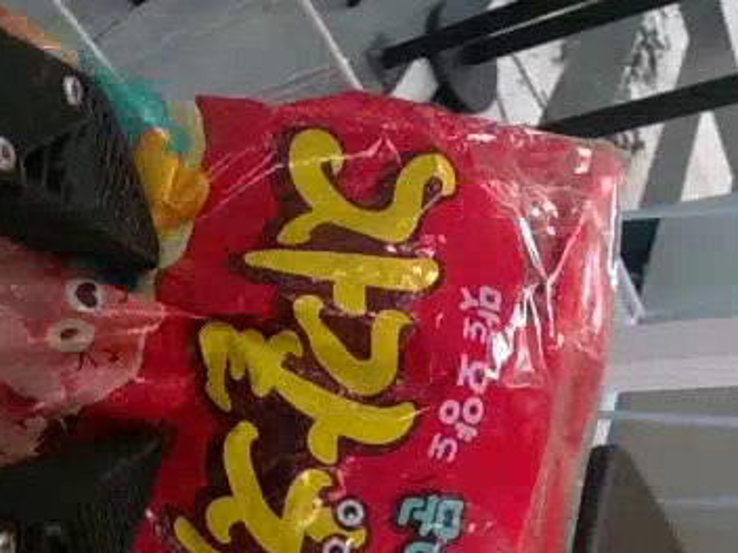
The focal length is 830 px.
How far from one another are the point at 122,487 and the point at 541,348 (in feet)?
0.266

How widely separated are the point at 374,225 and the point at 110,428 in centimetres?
6.3

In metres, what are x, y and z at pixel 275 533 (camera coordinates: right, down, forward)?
(-0.016, 0.045, 0.143)

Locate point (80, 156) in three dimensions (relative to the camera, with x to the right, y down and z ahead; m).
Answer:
(-0.048, -0.020, 0.145)

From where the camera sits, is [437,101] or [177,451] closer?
[177,451]

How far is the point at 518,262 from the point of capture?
163 mm

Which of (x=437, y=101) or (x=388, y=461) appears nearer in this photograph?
(x=388, y=461)

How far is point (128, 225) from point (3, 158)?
31mm

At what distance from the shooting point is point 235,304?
159mm

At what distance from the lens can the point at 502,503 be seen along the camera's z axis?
14.9 cm

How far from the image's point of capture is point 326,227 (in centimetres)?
15.8

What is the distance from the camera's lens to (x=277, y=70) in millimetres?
1785

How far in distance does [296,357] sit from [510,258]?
46mm

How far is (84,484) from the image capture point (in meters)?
0.138

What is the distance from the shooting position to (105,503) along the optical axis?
0.141 m

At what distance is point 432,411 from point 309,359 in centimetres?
2.5

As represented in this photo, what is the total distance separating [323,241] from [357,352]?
22 millimetres

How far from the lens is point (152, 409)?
160mm

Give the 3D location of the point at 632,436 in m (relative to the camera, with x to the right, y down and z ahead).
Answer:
(0.538, 0.329, 1.636)

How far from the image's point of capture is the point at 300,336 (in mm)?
155
